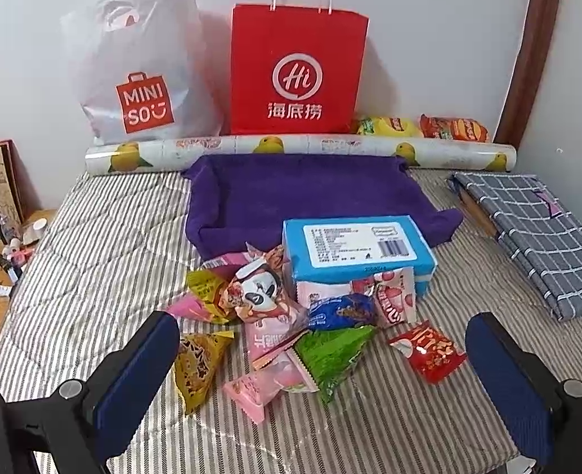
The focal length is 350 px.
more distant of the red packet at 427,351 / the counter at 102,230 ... The counter
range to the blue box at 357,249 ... 35.5 centimetres
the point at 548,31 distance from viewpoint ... 54.6 centimetres
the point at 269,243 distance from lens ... 40.8 centimetres
